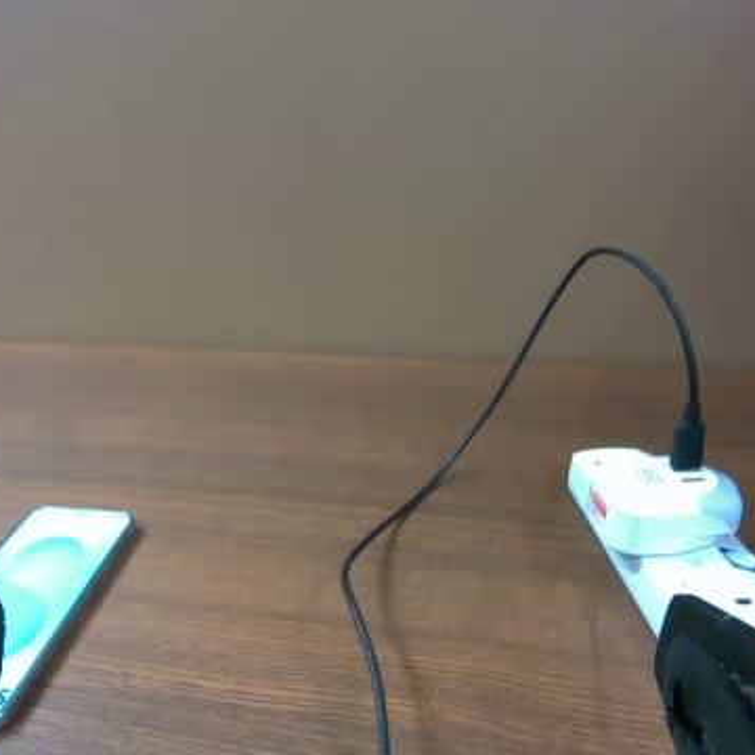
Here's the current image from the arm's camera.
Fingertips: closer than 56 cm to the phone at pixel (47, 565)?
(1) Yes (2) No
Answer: 1
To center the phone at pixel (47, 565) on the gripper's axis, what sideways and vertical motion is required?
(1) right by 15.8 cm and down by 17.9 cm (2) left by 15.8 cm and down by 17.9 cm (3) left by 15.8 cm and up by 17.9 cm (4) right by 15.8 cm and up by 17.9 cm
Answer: 2
